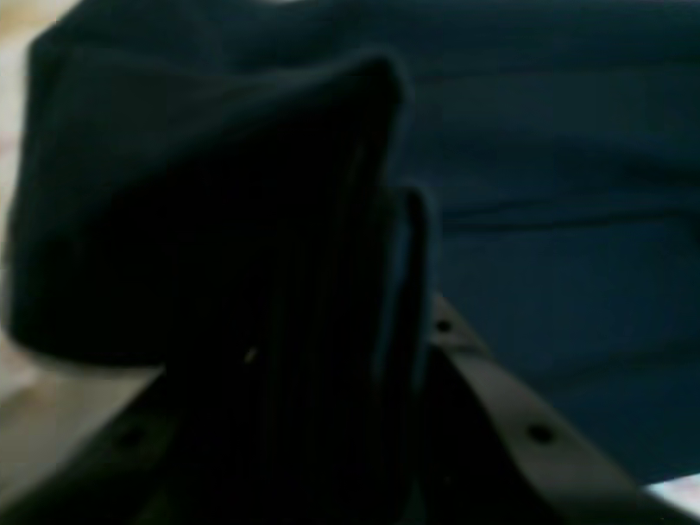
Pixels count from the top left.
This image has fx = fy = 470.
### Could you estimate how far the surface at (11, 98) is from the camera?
about 16.6cm

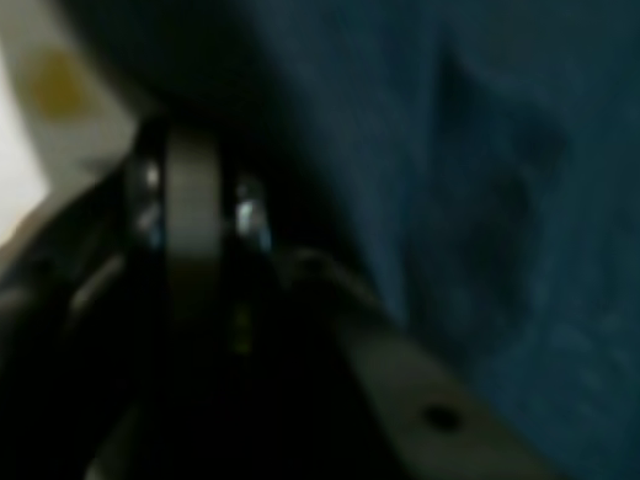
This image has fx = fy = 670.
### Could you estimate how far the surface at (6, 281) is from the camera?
about 8.0cm

